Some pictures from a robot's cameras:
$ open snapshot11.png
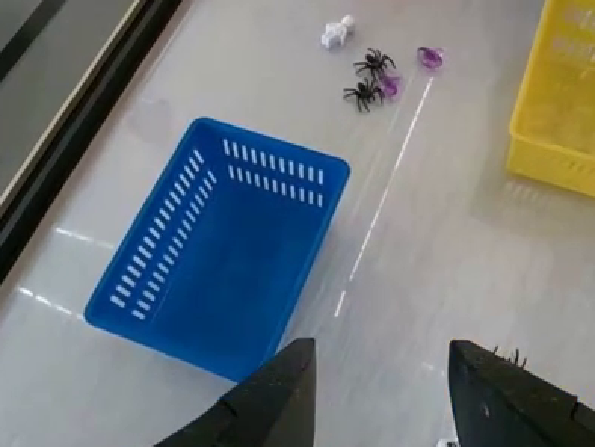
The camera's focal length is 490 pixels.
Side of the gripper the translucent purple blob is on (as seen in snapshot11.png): right
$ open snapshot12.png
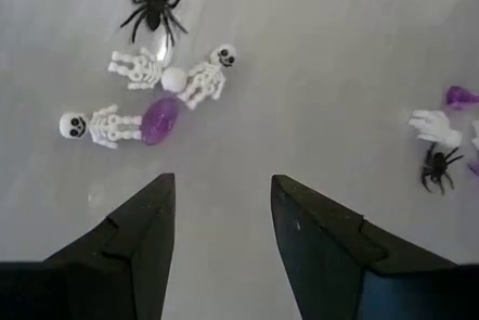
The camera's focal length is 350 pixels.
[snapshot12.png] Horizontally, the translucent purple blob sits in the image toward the left.
